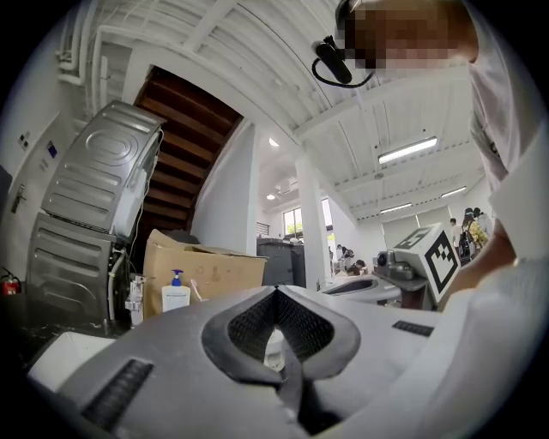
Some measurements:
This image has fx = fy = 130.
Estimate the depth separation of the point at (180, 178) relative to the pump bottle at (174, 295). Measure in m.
~1.47 m.
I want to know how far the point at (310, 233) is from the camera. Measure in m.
~1.57 m.
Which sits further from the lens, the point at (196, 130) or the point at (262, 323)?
The point at (196, 130).
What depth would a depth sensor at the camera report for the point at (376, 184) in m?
~3.00 m.
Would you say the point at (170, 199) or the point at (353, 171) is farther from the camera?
The point at (353, 171).
